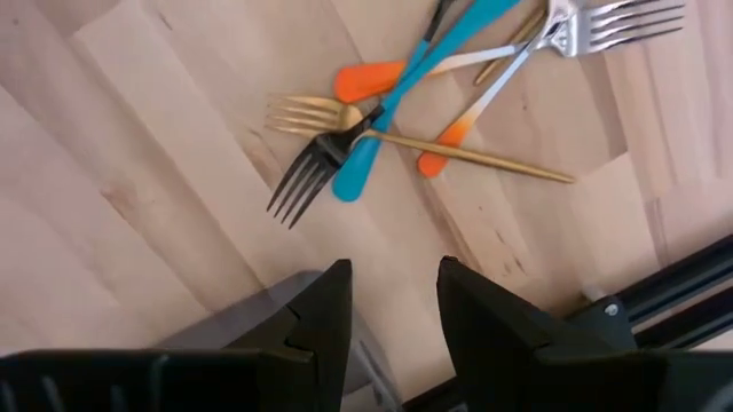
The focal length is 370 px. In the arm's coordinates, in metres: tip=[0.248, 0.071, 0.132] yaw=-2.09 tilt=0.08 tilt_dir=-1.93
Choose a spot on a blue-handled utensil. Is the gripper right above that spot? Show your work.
Blue-handled utensil: pixel (362, 159)
Going straight down, the gripper lands at: (362, 163)
Error right in the image ≈ 0.001 m
Error up in the image ≈ 0.002 m
Image right, in the arm's axes = (cos(yaw), sin(yaw)) = (cos(-2.09), sin(-2.09)) = (-0.496, -0.868)
Image up, in the arm's axes = (-sin(yaw), cos(yaw)) = (0.868, -0.496)
Move = error right * image right + error up * image up = 0.001 * (-0.496, -0.868) + 0.002 * (0.868, -0.496) = (0.001, -0.002) m
Target = tip + move = (0.248, 0.071) + (0.001, -0.002) = (0.249, 0.069) m
Length of the move = sqrt(0.001^2 + (-0.002)^2) = 0.002 m
Lined up (within 0.02 m)? 0.002 < 0.02, so yes
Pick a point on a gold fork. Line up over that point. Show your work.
Gold fork: pixel (318, 115)
Going straight down, the gripper lands at: (362, 163)
Error right in the image ≈ -0.027 m
Error up in the image ≈ 0.031 m
Image right, in the arm's axes = (cos(yaw), sin(yaw)) = (cos(-2.09), sin(-2.09)) = (-0.496, -0.868)
Image up, in the arm's axes = (-sin(yaw), cos(yaw)) = (0.868, -0.496)
Move = error right * image right + error up * image up = -0.027 * (-0.496, -0.868) + 0.031 * (0.868, -0.496) = (0.040, 0.008) m
Target = tip + move = (0.248, 0.071) + (0.040, 0.008) = (0.288, 0.079) m
Length of the move = sqrt(0.040^2 + 0.008^2) = 0.041 m
Lined up to begin with (within 0.02 m)? 0.041 >= 0.02, so no
